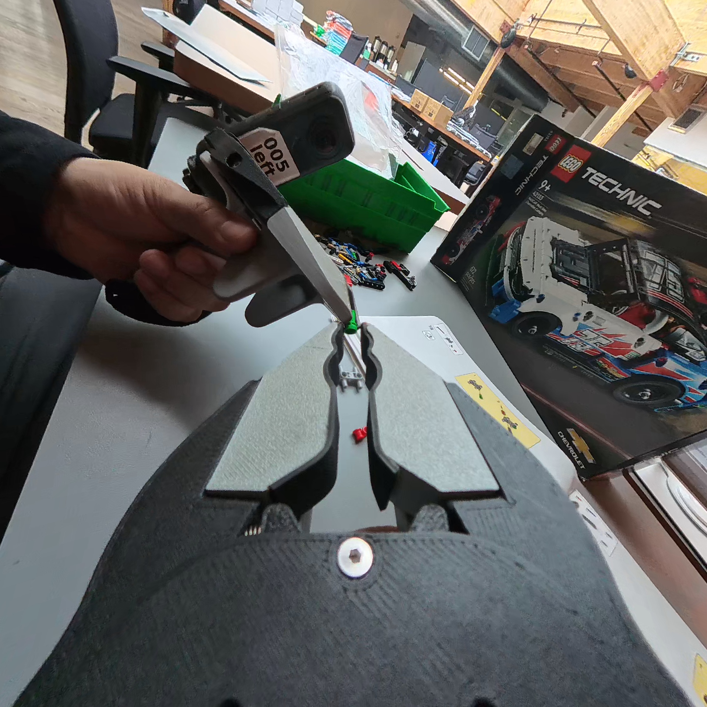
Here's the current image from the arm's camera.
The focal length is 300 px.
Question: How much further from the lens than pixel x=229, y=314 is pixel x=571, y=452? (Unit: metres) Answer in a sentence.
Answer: Subtracting the depth of pixel x=229, y=314 from that of pixel x=571, y=452 gives 0.085 meters.

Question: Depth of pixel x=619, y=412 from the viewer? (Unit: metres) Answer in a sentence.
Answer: The estimated depth of pixel x=619, y=412 from the camera is 0.323 meters.

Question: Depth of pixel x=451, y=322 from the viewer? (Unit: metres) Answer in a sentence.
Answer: The depth of pixel x=451, y=322 is 0.461 meters.

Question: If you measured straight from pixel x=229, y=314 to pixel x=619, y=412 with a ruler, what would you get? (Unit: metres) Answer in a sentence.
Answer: A straight line from pixel x=229, y=314 to pixel x=619, y=412 would be 0.419 meters long.

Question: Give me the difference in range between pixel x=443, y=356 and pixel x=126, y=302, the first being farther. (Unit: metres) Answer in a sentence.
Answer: Pixel x=443, y=356 sits deeper in the scene than pixel x=126, y=302, by 0.196 meters.

